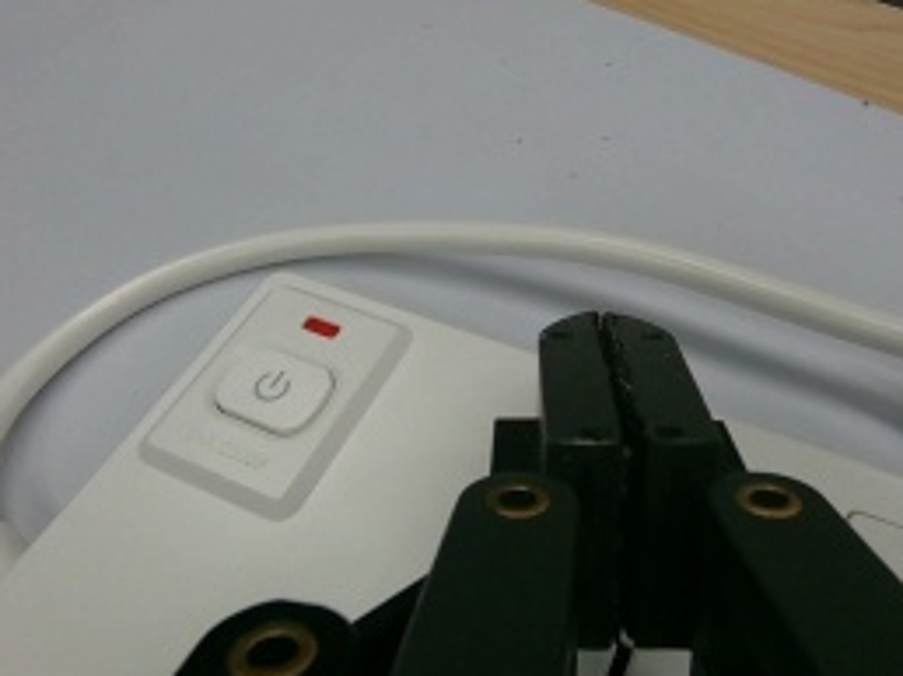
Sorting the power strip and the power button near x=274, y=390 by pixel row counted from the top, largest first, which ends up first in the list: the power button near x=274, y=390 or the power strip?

the power strip

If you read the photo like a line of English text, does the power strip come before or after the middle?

before

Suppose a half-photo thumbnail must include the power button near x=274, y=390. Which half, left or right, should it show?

left

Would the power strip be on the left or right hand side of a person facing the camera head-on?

right

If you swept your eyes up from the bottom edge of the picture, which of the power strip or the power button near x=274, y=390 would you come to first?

the power strip

